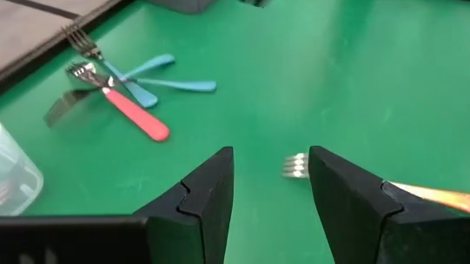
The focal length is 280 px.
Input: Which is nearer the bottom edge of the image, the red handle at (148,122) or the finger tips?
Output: The finger tips are closer to the bottom edge than the red handle at (148,122).
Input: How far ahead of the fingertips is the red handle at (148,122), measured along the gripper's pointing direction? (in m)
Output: 0.193 m along the approach axis.
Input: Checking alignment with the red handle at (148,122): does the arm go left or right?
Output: I'd say left.
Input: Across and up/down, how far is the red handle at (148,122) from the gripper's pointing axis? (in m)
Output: You'd move 0.120 m left and 0.063 m down.
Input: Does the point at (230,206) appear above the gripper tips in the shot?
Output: No.
